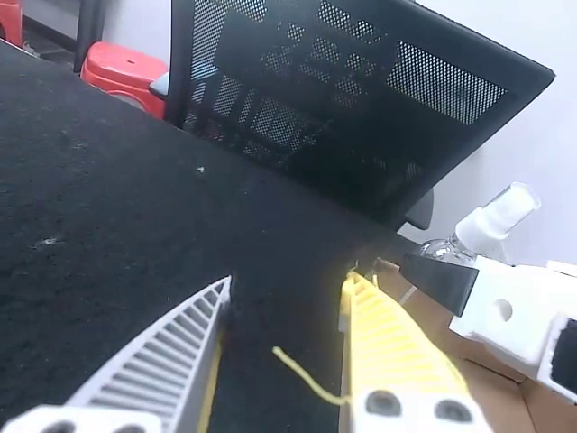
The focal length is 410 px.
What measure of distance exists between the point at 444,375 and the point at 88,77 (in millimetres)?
1495

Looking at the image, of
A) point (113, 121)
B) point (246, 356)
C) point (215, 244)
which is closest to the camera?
point (246, 356)

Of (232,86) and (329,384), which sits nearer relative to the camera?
(329,384)

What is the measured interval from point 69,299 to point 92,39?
198.6 centimetres

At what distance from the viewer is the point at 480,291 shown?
0.19m

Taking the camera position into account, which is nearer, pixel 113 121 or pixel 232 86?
pixel 113 121

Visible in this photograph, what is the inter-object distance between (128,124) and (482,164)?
1.25 m

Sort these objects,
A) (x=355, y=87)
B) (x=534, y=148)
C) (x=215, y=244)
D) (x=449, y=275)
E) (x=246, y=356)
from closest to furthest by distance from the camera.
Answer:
(x=449, y=275)
(x=246, y=356)
(x=215, y=244)
(x=355, y=87)
(x=534, y=148)

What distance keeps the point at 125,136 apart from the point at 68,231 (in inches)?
5.67

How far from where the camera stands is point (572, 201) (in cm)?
104.9

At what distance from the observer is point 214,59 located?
1.866 ft

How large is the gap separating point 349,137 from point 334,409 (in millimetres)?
401

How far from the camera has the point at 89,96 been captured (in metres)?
0.42

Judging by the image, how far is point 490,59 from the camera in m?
0.43

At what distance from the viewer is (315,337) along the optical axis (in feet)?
0.93

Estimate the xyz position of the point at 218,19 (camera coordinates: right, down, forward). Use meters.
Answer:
(-0.077, -0.246, 0.527)

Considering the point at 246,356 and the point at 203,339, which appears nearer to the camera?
the point at 203,339

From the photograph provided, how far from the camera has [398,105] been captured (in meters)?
0.52

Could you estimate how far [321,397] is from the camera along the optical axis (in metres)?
0.25

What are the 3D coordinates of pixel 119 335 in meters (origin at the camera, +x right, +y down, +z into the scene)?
(-0.089, 0.069, 0.230)

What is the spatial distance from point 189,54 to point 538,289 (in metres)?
0.53

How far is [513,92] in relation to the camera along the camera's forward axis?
1.471 ft

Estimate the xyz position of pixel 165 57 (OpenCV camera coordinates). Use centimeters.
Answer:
(-49.5, -67.4, 179.7)
